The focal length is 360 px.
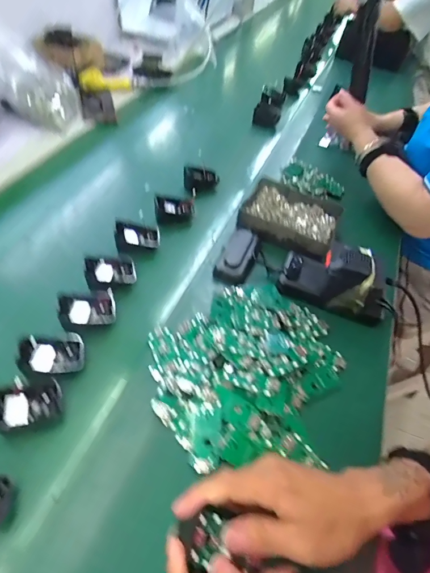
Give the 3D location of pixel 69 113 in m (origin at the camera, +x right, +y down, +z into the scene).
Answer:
(-0.329, -0.391, 0.802)

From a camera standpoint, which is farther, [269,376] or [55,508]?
[269,376]

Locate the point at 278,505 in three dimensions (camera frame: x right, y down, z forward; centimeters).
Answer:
(4.7, 16.2, 26.3)

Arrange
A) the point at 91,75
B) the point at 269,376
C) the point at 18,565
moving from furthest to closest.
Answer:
the point at 91,75
the point at 269,376
the point at 18,565

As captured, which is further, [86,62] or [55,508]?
[86,62]

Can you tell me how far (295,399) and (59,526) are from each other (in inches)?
10.63

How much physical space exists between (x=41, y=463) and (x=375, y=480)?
1.068ft

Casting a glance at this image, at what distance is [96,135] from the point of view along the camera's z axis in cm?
83.5

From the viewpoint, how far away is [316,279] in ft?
1.651

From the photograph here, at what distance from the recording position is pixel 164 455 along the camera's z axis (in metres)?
0.382

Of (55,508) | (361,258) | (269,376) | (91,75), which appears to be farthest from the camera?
(91,75)

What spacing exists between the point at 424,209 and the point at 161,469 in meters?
0.592

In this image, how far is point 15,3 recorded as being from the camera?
3.376 ft

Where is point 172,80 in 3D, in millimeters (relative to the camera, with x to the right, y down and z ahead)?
(-122, -585, 1011)

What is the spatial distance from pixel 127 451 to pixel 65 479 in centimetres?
6.3

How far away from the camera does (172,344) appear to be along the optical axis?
1.479 feet

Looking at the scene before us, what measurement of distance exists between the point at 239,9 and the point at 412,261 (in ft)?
4.519

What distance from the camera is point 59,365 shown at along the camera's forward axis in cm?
41.9

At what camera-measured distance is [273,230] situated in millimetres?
575

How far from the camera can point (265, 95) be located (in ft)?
3.137

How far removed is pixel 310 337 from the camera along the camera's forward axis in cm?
48.0

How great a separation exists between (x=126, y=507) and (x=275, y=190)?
0.527 m

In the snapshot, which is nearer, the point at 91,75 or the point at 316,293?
the point at 316,293
